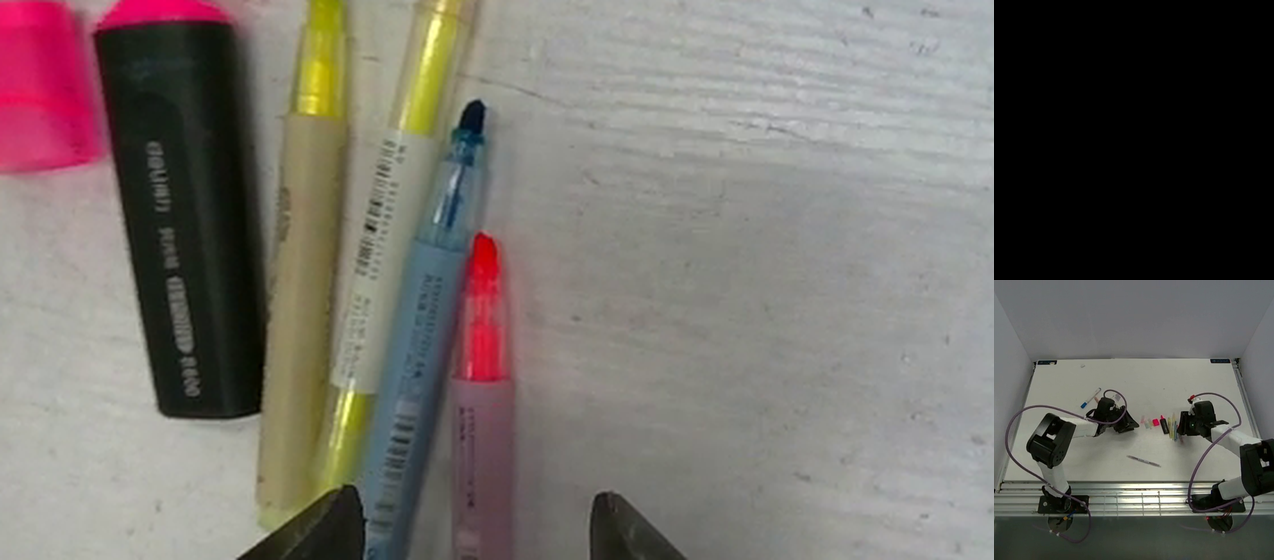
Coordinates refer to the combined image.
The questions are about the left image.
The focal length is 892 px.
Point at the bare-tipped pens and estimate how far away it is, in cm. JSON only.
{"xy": [183, 199], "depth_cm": 16.3}
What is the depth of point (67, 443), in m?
0.200
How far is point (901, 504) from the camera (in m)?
0.155
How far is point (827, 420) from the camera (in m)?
0.156
